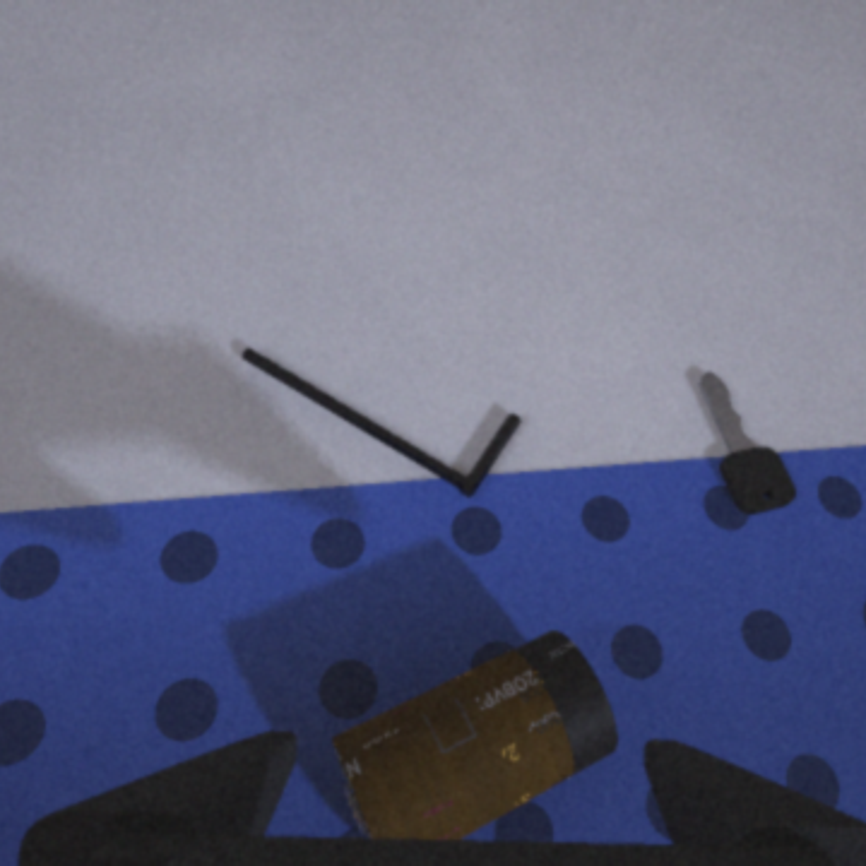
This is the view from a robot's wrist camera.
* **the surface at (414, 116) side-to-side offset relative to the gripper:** left: 2.4 centimetres
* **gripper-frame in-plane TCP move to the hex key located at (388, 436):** left: 2.6 centimetres, up: 6.0 centimetres
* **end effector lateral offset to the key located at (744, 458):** right: 8.8 centimetres
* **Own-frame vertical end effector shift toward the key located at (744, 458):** up
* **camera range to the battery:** 17.4 centimetres
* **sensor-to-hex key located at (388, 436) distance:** 23.9 centimetres
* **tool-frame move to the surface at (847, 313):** right: 14.2 centimetres, up: 10.6 centimetres, forward: 14.5 centimetres
